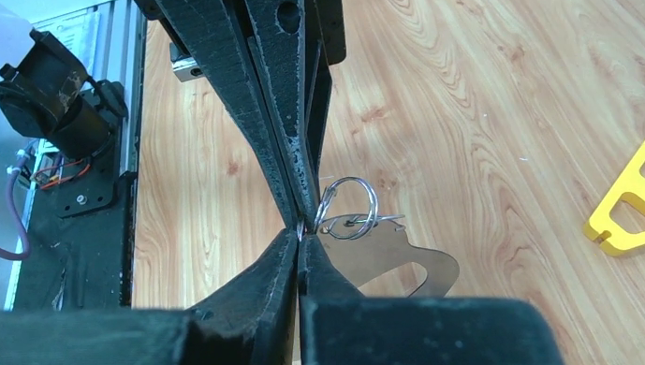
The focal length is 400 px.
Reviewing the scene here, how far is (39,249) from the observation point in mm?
433

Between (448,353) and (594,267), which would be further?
(594,267)

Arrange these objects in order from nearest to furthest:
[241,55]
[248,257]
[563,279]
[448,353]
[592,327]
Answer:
1. [448,353]
2. [241,55]
3. [592,327]
4. [563,279]
5. [248,257]

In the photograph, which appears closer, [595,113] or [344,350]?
[344,350]

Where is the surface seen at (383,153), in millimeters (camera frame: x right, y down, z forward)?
(64, -30, 429)

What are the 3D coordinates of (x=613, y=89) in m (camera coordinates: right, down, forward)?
(0.305, -0.098, 0.425)

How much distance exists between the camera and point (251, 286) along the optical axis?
92 millimetres

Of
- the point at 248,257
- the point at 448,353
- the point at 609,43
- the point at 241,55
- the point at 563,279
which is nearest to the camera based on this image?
the point at 448,353

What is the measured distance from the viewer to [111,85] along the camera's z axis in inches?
20.81

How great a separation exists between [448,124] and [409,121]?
0.042 metres

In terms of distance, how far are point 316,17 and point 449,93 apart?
33.7 centimetres

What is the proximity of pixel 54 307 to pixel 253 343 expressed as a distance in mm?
429

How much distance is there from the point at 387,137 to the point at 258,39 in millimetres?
328

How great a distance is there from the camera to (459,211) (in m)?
0.383

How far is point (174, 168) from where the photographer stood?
18.33 inches

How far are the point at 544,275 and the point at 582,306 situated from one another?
1.38 inches

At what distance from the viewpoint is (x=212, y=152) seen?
0.470 metres

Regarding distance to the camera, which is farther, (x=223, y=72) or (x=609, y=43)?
(x=609, y=43)

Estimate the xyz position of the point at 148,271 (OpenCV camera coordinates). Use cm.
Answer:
(-17.8, 9.1, 40.3)

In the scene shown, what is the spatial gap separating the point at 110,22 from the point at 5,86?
32.2 cm

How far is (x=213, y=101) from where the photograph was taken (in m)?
0.511

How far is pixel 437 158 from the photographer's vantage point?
0.416m

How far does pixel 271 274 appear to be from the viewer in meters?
0.102
